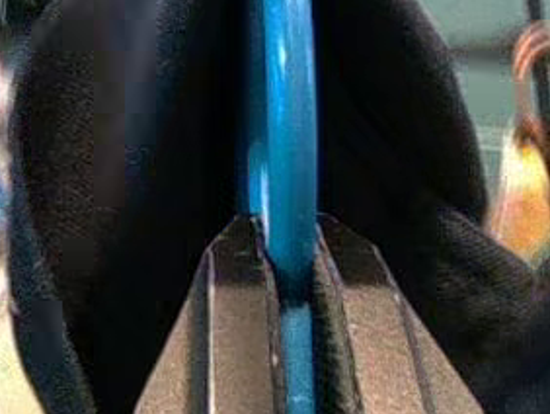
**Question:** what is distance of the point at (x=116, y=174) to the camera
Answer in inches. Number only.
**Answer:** 4.8

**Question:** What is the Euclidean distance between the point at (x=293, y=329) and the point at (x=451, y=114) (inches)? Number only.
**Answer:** 2.4

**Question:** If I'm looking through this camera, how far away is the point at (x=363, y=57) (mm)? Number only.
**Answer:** 131

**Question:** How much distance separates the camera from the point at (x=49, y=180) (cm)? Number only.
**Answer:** 12.5

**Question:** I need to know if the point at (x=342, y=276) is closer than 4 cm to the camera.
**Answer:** Nope.

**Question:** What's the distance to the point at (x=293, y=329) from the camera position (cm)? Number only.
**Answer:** 9.1

